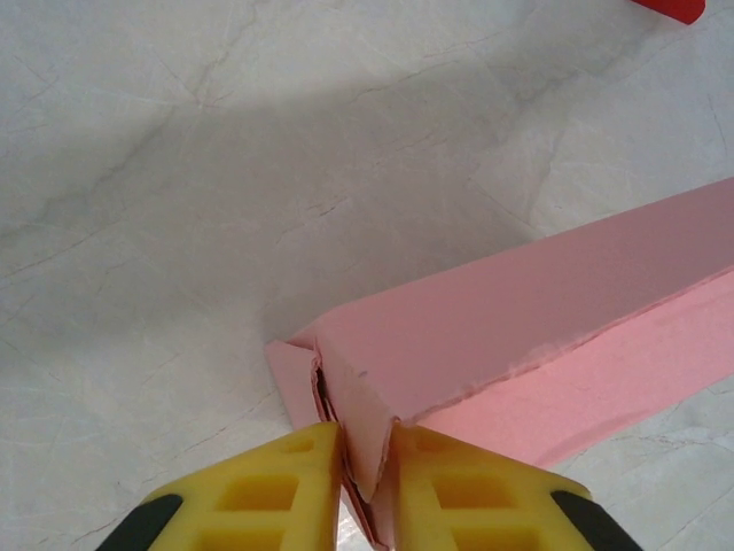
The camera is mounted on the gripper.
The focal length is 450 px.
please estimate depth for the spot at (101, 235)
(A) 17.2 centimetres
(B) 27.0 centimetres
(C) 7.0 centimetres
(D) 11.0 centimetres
(A)

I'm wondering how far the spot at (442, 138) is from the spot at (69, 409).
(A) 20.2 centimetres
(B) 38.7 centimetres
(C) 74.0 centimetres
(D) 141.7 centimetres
(A)

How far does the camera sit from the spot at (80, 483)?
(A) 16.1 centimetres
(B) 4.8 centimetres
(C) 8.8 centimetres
(A)

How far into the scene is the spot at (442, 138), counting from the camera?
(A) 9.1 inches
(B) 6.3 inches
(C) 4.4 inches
(A)

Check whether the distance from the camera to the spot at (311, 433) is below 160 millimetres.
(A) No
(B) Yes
(B)

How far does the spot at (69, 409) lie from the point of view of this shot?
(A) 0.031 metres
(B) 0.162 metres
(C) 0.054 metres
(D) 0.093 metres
(B)

